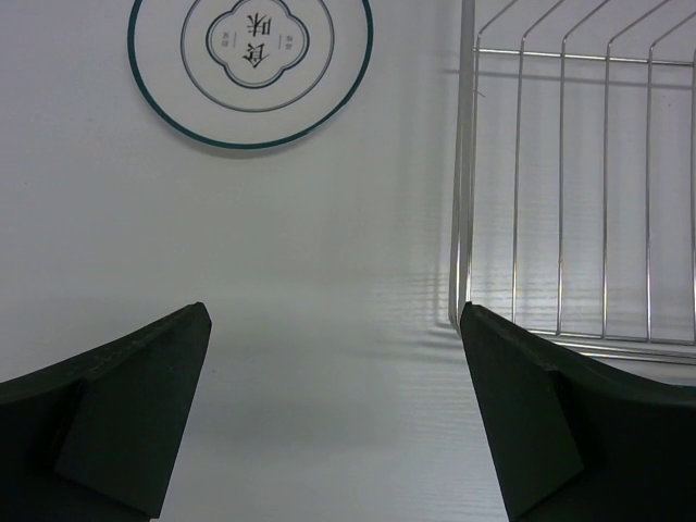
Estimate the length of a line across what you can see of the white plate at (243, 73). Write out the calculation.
Real span: about 17.3 cm
Edge pixels: (134, 74), (363, 74)
Span in the image = 363 - 134 = 229 px
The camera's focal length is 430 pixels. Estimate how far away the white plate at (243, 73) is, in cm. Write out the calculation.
Depth = focal length * real span / span in the image = 430 * 17.3 / 229 = 32.5 cm
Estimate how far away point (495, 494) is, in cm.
28.0
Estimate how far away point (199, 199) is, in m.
0.311
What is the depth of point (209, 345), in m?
0.296
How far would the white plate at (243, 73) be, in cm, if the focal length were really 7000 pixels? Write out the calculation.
Depth = focal length * real span / span in the image = 7000 * 17.3 / 229 = 528.8 cm
